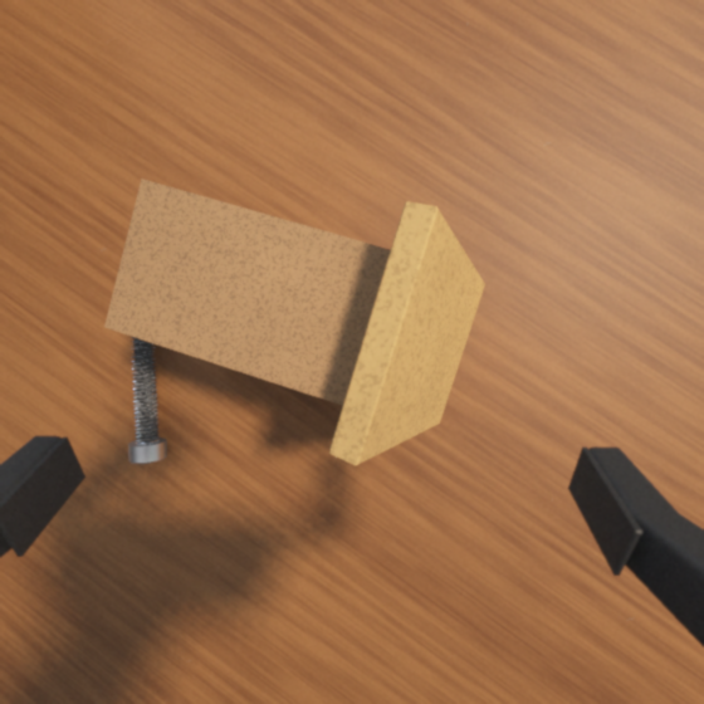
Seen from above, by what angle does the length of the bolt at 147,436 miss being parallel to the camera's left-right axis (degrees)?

89

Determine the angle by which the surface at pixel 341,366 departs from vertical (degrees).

90

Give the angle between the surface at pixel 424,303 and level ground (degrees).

72

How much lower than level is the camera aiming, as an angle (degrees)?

83

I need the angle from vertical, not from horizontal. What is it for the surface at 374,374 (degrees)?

72

